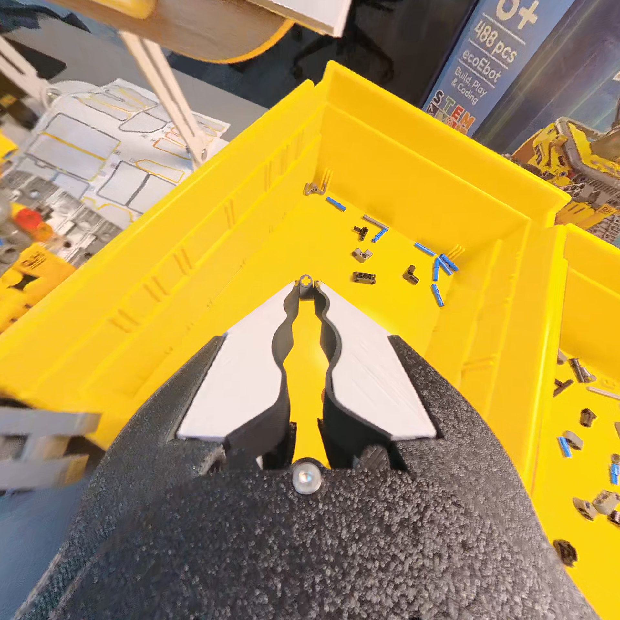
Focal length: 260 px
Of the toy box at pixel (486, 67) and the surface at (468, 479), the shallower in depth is the surface at (468, 479).
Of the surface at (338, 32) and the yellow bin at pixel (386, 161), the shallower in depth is the surface at (338, 32).
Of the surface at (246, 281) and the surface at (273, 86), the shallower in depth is the surface at (246, 281).
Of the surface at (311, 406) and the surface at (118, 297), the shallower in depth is the surface at (118, 297).
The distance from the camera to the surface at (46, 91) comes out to 23.2 cm.
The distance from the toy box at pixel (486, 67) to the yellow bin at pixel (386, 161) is 10.0 cm.
